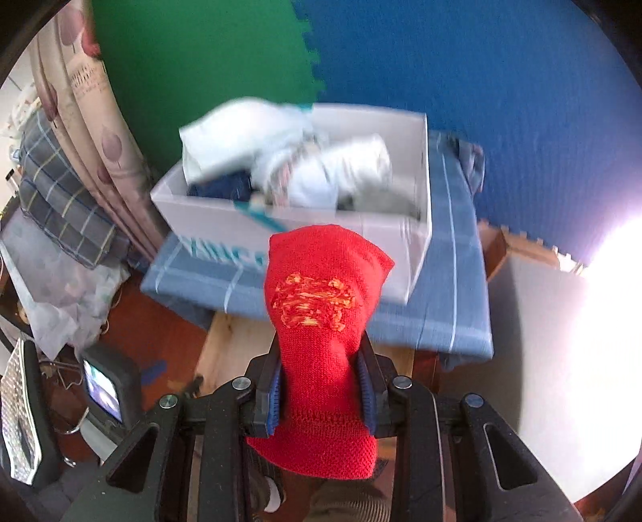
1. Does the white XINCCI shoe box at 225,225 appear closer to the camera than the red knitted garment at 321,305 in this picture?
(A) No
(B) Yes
(A)
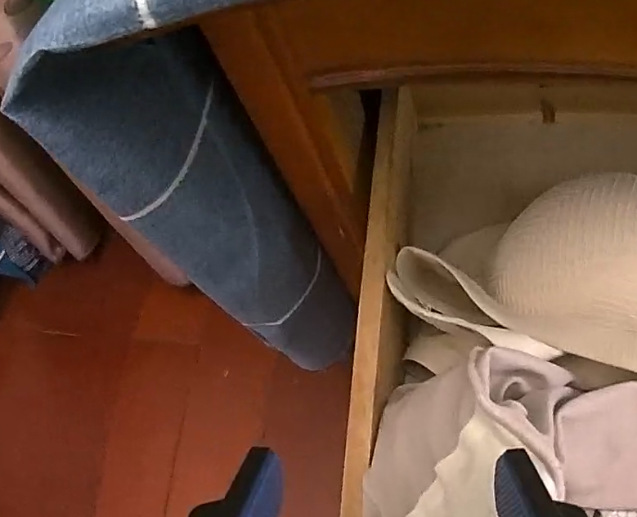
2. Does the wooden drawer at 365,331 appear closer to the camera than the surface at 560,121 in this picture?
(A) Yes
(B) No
(A)
